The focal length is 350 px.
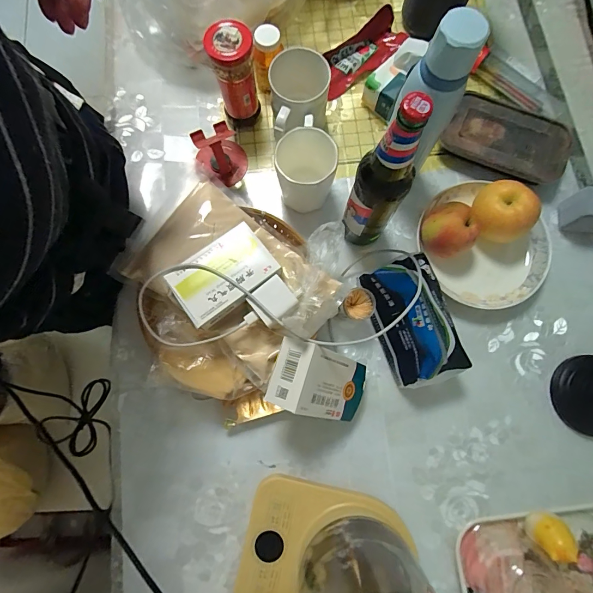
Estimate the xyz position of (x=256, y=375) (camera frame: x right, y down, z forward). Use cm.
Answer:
(-5.3, 10.5, 46.7)

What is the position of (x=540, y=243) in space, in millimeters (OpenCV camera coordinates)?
(375, -81, 540)

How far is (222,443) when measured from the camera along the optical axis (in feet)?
1.66

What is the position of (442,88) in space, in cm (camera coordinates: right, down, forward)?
(16.1, -22.9, 38.6)

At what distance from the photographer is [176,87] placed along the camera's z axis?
24.22 inches

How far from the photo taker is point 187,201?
49.7 cm

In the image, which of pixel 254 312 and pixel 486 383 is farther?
pixel 486 383

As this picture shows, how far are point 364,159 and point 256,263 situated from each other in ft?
0.58

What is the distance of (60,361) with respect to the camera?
82.4 cm

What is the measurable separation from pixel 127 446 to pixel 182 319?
208 millimetres

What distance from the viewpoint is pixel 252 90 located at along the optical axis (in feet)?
1.81

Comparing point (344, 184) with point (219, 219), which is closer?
point (219, 219)

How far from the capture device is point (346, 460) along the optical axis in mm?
505

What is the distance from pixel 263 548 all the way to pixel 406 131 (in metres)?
0.51

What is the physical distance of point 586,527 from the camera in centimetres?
47.9

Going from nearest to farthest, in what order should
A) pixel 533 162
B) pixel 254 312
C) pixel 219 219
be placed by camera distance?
pixel 254 312
pixel 219 219
pixel 533 162

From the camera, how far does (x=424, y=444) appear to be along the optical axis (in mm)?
508

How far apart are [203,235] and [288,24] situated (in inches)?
18.14

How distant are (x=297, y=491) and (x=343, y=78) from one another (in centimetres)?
67.1

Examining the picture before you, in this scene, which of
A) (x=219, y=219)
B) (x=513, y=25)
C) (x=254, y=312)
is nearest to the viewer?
(x=254, y=312)

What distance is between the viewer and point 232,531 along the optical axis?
488 mm

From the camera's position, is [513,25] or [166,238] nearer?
[166,238]

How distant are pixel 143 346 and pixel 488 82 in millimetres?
743
